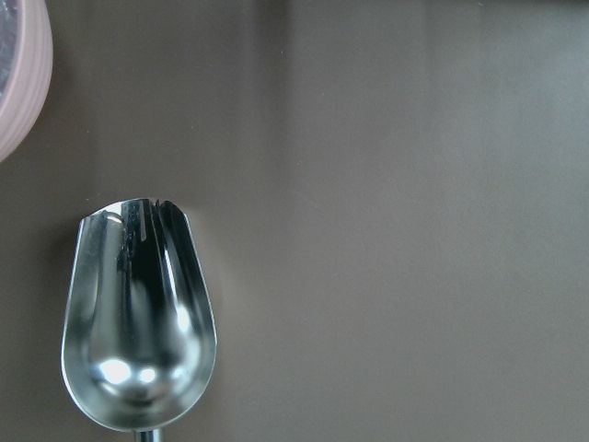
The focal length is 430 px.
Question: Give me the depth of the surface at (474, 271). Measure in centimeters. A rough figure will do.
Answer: 32 cm.

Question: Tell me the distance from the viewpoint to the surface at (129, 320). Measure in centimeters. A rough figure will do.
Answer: 28 cm.

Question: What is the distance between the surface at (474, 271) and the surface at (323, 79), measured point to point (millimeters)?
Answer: 180 mm.

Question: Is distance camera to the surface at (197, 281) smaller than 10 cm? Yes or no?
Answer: No.

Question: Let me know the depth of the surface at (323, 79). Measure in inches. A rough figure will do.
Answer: 12 in.

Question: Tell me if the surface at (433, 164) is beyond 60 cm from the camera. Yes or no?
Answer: No.

